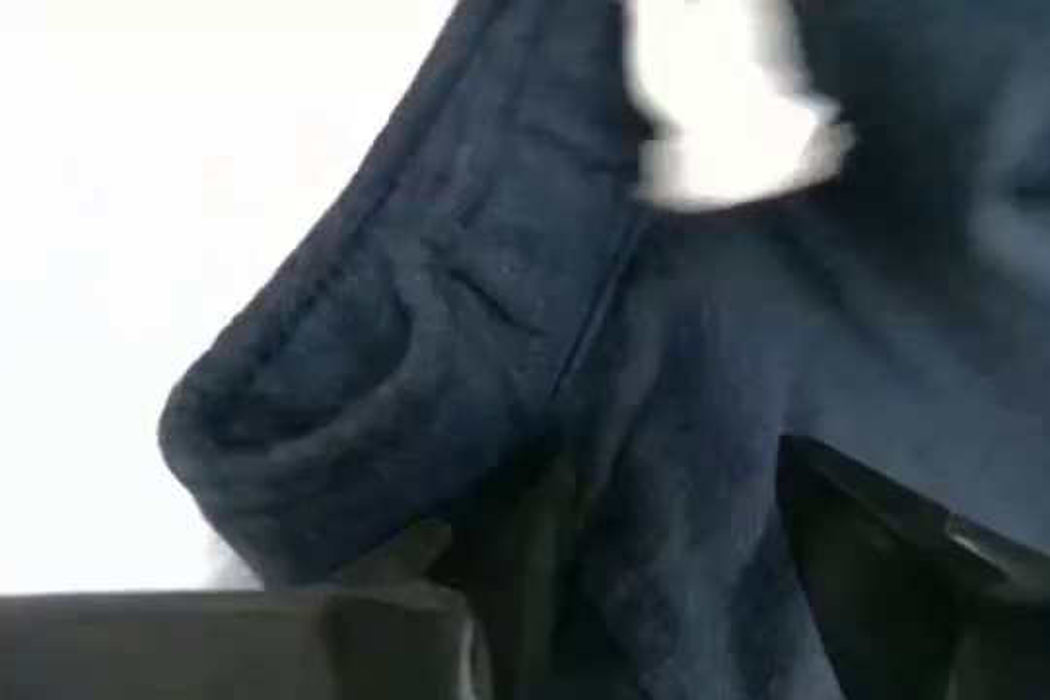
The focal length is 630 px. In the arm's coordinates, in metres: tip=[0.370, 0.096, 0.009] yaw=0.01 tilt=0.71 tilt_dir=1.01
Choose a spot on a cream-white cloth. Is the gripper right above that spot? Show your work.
Cream-white cloth: at (751, 142)
Where the gripper would land: (646, 468)
Offset right in the picture ≈ 0.024 m
Offset up in the picture ≈ 0.070 m
Picture right, in the arm's axes = (cos(yaw), sin(yaw)) = (cos(0.01), sin(0.01)) = (1.000, 0.010)
Picture up, in the arm's axes = (-sin(yaw), cos(yaw)) = (-0.010, 1.000)
Move = offset right · picture right + offset up · picture up = 0.024 · (1.000, 0.010) + 0.070 · (-0.010, 1.000) = (0.023, 0.070) m
New position = tip + move = (0.370, 0.096) + (0.023, 0.070) = (0.393, 0.166) m
Length of the move = √(0.023² + 0.070²) = 0.074 m
Lined up (within 0.02 m)? 0.074 ≥ 0.02, so no
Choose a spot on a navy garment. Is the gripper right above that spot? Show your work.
Navy garment: at (949, 314)
Where the gripper would land: (646, 468)
Offset right in the picture ≈ 0.075 m
Offset up in the picture ≈ 0.036 m
Picture right, in the arm's axes = (cos(yaw), sin(yaw)) = (cos(0.01), sin(0.01)) = (1.000, 0.010)
Picture up, in the arm's axes = (-sin(yaw), cos(yaw)) = (-0.010, 1.000)
Move = offset right · picture right + offset up · picture up = 0.075 · (1.000, 0.010) + 0.036 · (-0.010, 1.000) = (0.075, 0.037) m
New position = tip + move = (0.370, 0.096) + (0.075, 0.037) = (0.445, 0.133) m
Length of the move = √(0.075² + 0.037²) = 0.084 m
Lined up (within 0.02 m)? 0.084 ≥ 0.02, so no
